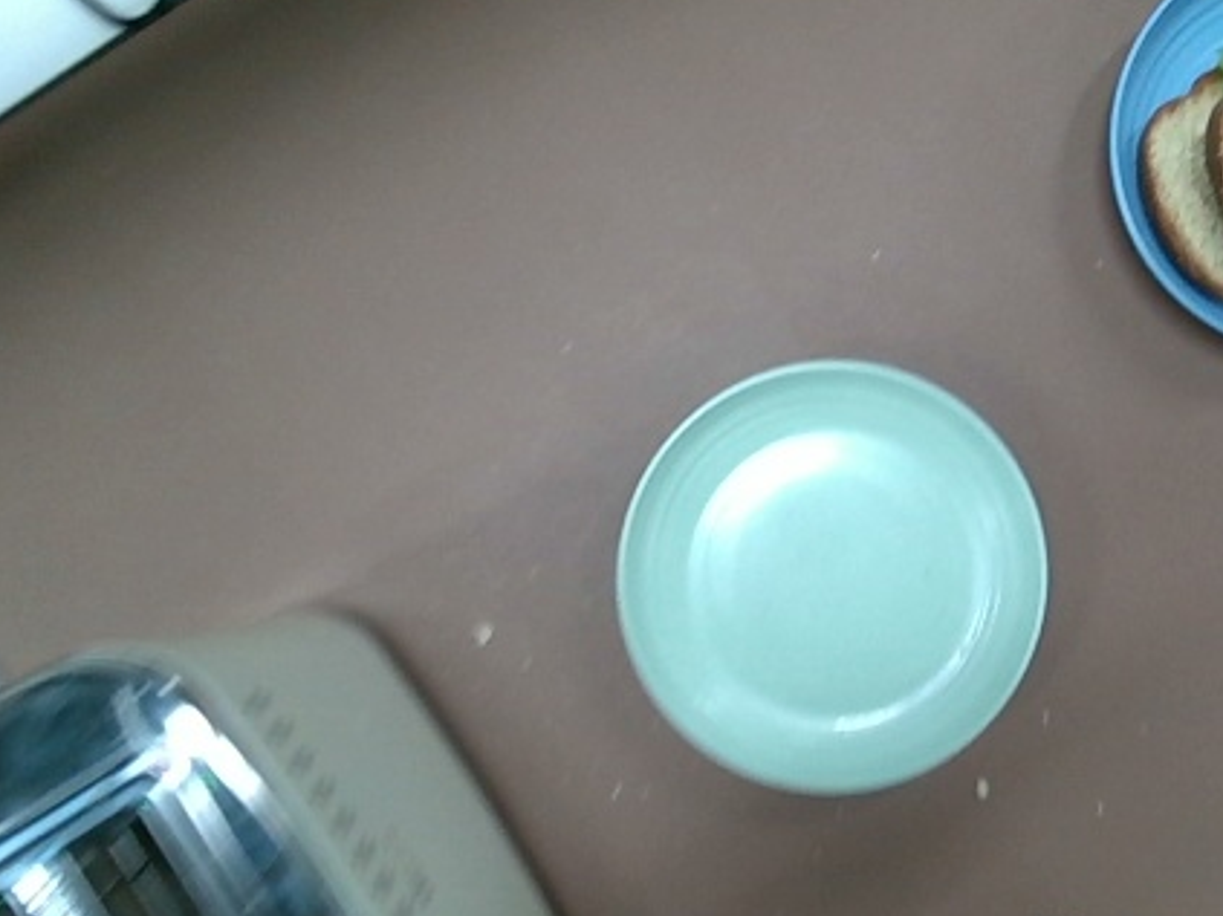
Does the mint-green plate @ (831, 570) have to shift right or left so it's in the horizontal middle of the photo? Left
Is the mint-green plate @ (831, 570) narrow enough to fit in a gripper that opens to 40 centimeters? Yes
